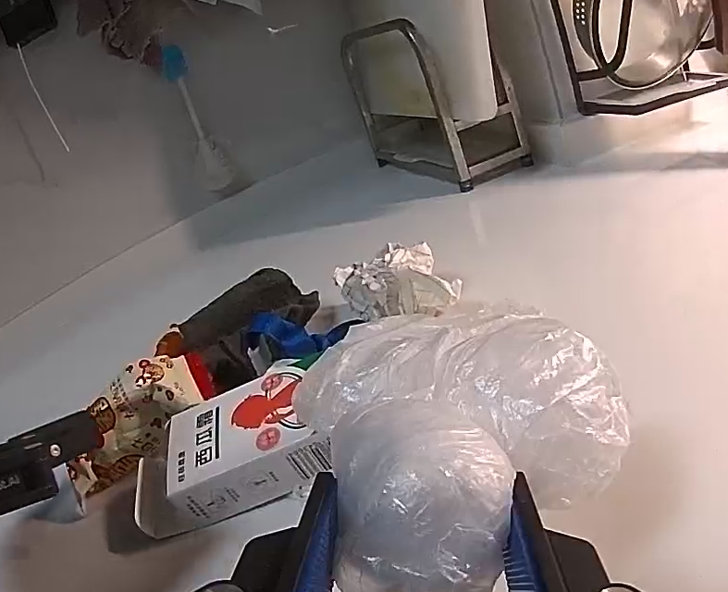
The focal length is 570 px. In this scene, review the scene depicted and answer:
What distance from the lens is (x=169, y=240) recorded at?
25.72 inches

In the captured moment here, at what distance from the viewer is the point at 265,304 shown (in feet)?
1.183

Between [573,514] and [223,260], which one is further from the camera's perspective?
[223,260]

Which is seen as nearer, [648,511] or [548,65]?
[648,511]

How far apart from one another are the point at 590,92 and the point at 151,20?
1.404 ft

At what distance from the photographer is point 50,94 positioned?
55.5 centimetres

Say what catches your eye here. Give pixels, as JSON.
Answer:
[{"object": "crumpled clear plastic bag", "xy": [463, 433]}]

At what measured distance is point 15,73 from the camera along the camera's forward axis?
0.529 metres

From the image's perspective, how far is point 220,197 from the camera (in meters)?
0.662

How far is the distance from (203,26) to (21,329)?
417 millimetres

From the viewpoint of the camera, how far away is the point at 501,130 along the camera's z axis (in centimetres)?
50.5

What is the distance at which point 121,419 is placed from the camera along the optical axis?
0.266m

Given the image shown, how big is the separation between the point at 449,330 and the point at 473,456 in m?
0.050

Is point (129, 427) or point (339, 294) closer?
point (129, 427)

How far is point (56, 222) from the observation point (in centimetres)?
60.6

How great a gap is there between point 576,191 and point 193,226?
0.436 m

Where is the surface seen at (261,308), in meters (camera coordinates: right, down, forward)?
(-0.065, 0.007, 0.360)

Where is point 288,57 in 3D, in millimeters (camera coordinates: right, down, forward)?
(-93, -281, 627)
